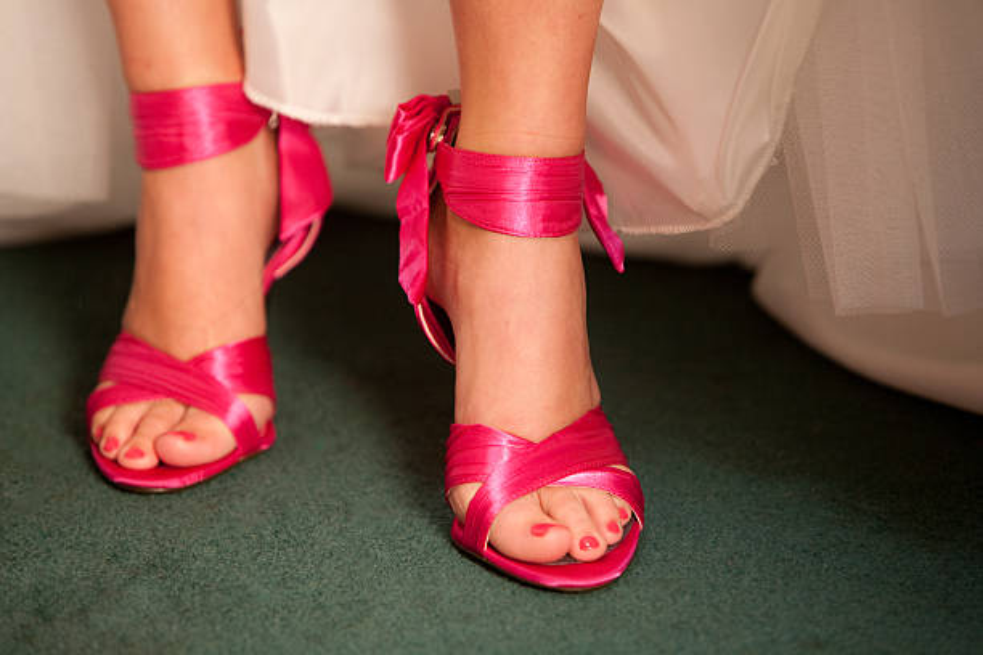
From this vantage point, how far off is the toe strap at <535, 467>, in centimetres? 65.1 cm
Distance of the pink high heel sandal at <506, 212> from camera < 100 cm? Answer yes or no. yes
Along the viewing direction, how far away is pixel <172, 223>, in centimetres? 74.4 cm
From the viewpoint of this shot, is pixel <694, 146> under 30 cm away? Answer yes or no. no
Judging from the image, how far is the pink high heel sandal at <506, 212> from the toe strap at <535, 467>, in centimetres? 11.6 cm
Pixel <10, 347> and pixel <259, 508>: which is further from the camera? pixel <10, 347>
